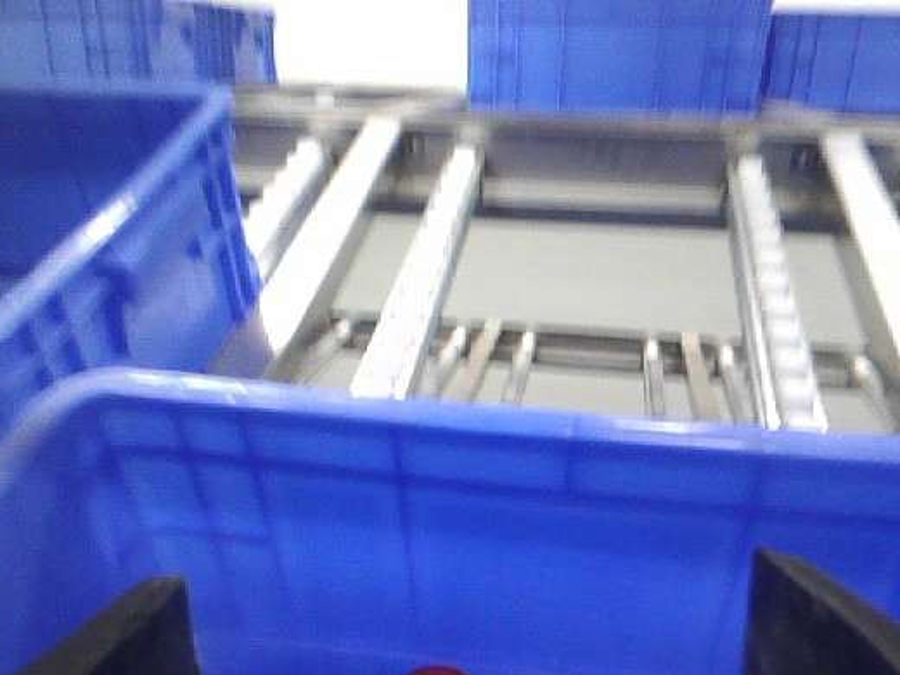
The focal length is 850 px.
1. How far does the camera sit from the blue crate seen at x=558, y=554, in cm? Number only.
36.6
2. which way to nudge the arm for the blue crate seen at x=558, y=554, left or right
right
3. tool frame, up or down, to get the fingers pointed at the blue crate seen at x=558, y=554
down
